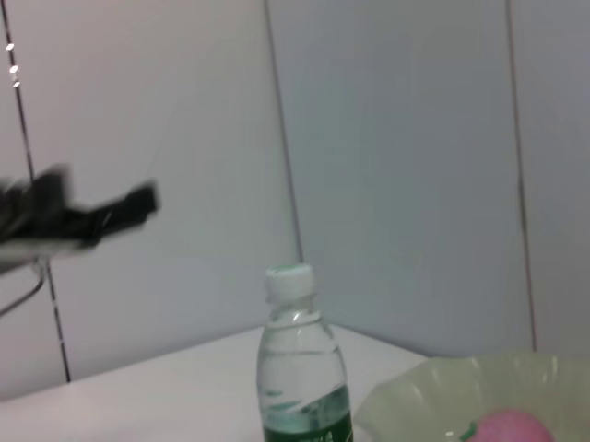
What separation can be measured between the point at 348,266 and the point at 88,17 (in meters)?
0.48

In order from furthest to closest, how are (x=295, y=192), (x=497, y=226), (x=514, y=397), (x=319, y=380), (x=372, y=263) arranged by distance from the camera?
(x=295, y=192), (x=372, y=263), (x=497, y=226), (x=514, y=397), (x=319, y=380)

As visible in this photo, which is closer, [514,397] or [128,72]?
[514,397]

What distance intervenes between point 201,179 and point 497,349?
1.521 ft

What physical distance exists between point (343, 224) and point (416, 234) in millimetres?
145

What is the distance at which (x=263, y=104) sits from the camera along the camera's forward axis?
84.7cm

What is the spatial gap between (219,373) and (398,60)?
16.89 inches

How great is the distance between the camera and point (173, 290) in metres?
0.81

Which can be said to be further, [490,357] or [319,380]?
[490,357]

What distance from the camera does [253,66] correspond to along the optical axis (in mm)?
836

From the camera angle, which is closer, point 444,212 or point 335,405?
point 335,405

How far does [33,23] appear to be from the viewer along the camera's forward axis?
0.71 metres

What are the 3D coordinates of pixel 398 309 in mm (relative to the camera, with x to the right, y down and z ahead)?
(122, 109, 697)

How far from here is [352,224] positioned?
750mm

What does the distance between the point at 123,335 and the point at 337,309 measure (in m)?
0.30

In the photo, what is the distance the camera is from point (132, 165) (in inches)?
30.28

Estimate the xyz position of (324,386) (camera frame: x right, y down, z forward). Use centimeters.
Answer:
(1.4, 10.3, 35.0)

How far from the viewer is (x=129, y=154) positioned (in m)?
0.77

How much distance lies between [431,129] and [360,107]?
123 millimetres

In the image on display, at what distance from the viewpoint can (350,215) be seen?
750mm

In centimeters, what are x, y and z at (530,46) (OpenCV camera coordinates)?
(19.8, -15.3, 48.7)

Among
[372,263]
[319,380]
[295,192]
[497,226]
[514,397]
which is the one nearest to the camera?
[319,380]

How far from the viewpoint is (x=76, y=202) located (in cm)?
74.2
